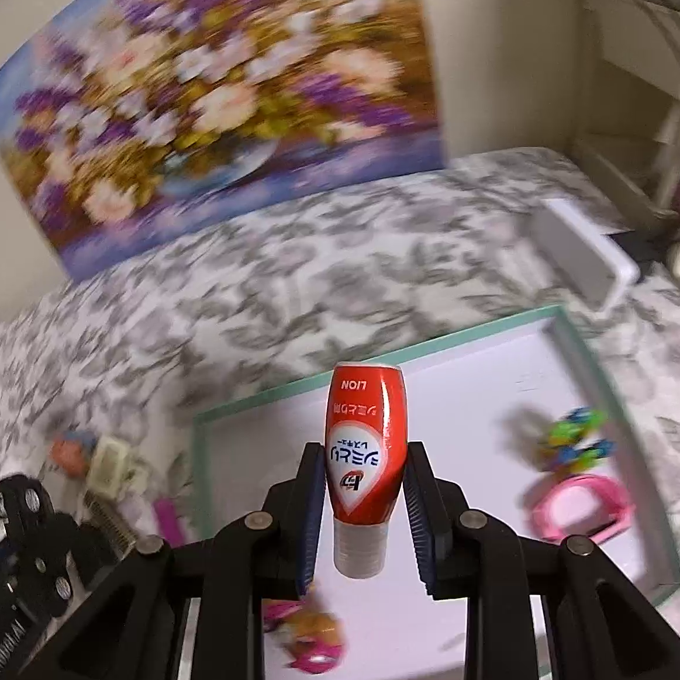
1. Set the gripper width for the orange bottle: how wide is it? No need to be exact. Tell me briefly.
Somewhere near 24 millimetres.
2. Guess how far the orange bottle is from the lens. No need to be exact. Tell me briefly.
It's 108 millimetres away.
